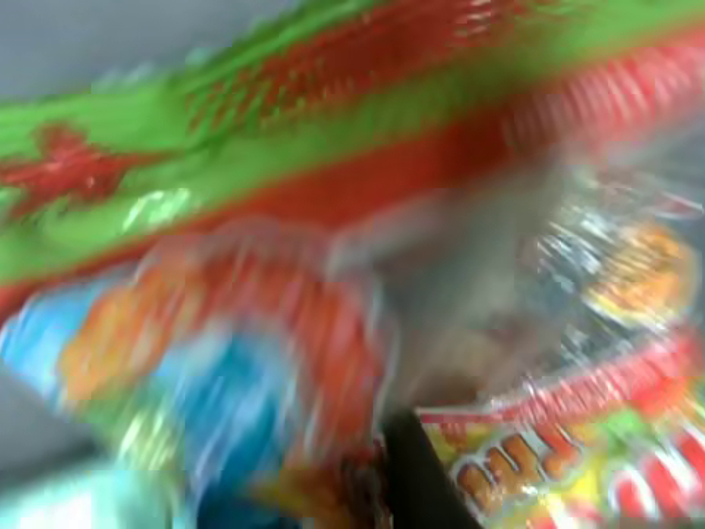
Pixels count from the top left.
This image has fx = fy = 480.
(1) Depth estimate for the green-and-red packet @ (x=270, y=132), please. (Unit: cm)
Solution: 9.1cm.
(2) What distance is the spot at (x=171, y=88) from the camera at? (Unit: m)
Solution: Approximately 0.083m.
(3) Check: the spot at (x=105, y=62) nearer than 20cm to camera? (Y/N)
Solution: Y
